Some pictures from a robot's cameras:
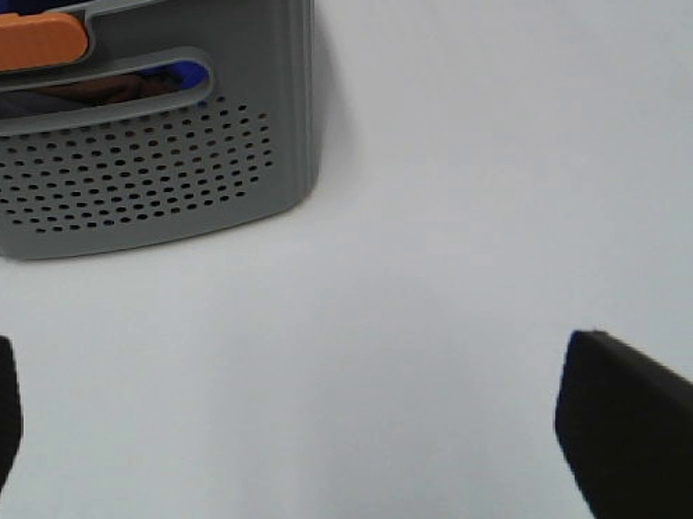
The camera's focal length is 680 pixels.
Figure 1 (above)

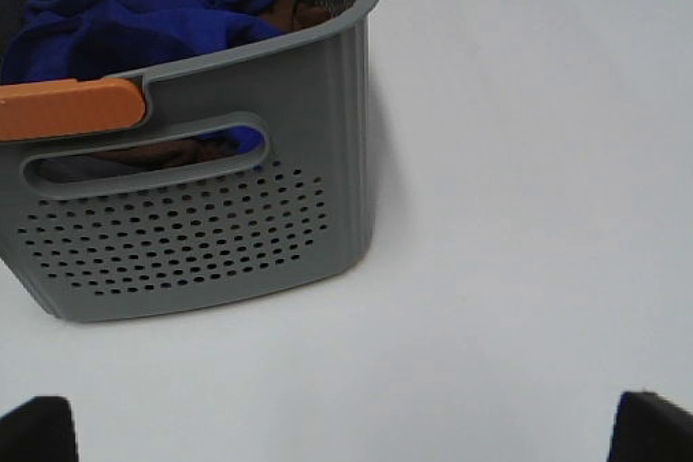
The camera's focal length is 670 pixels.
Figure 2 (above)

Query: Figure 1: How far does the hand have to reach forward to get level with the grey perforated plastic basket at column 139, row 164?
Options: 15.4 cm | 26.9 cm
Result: 26.9 cm
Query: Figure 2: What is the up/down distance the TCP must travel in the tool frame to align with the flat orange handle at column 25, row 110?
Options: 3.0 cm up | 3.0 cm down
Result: 3.0 cm up
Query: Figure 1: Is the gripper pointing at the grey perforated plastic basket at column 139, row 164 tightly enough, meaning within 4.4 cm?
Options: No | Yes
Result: No
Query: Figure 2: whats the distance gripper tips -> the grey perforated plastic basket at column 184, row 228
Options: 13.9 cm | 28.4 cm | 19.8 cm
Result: 28.4 cm
